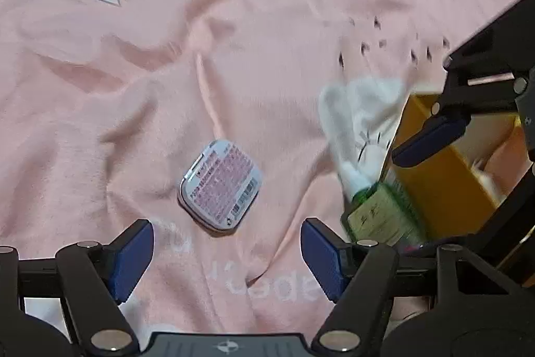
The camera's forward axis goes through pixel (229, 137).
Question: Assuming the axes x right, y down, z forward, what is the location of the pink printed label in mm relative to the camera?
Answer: (-5, 35, 262)

